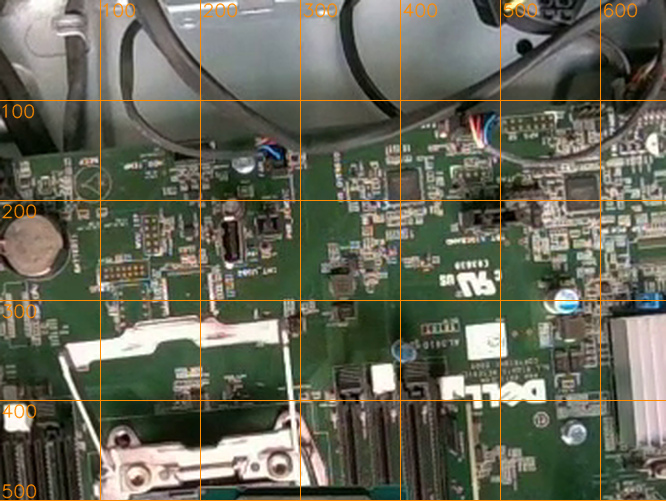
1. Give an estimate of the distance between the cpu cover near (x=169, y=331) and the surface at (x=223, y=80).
about 3.5 inches
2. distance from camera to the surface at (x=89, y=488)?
about 9.1 inches
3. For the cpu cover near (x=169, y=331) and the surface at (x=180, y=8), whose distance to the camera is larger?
the cpu cover near (x=169, y=331)
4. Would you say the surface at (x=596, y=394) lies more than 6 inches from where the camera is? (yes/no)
yes
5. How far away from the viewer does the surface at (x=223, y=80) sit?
about 10.2 inches
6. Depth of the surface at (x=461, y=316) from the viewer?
about 9.7 inches
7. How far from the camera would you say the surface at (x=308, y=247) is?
about 9.6 inches
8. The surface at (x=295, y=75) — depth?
about 10.2 inches
